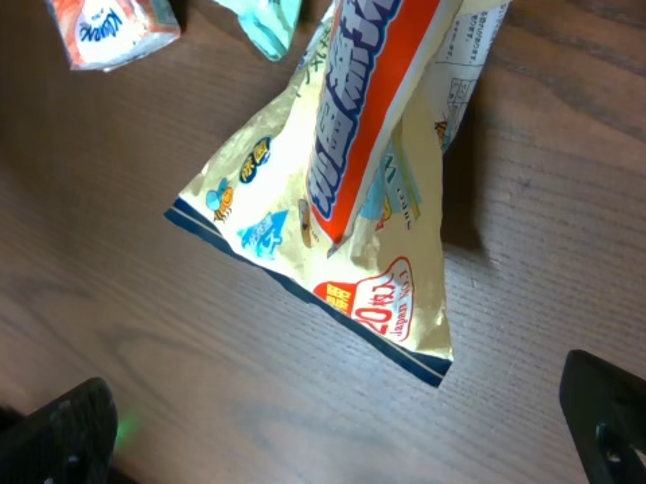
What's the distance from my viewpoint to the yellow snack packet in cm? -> 13.0
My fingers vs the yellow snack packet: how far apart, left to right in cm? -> left: 0.4
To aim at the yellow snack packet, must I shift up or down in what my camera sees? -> up
